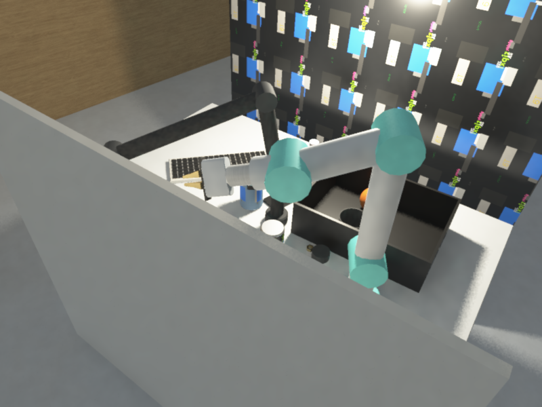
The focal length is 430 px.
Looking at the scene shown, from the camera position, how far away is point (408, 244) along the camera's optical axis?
4.187 ft

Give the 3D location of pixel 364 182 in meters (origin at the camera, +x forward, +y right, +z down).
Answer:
(1.413, 0.310, -0.068)

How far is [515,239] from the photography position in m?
2.311

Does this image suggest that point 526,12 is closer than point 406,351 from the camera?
No

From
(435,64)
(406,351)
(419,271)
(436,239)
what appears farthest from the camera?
(435,64)

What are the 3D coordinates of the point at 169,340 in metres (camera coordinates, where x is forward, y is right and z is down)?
(1.139, -0.270, 0.363)

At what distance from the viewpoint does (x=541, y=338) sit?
6.104 feet

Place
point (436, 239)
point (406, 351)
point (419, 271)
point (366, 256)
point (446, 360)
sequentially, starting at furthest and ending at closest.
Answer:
1. point (436, 239)
2. point (419, 271)
3. point (366, 256)
4. point (406, 351)
5. point (446, 360)

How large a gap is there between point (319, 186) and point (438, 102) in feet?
1.678

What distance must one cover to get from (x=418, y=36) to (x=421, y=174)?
50.8 cm

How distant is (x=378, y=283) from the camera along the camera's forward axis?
39.02 inches

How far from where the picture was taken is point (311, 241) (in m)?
1.269

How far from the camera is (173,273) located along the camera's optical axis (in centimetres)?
89.8

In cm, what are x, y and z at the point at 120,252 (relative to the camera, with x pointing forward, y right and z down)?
(101.4, -35.7, 11.6)

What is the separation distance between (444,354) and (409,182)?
842 millimetres

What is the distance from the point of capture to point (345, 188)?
1.466 m

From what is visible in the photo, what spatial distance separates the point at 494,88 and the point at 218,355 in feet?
3.679

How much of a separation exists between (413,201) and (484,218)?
246mm

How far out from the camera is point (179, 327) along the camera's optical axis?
104.9 centimetres

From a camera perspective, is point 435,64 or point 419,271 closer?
point 419,271

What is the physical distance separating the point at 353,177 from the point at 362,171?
0.044 meters

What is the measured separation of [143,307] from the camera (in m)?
1.123

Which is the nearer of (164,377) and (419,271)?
(419,271)
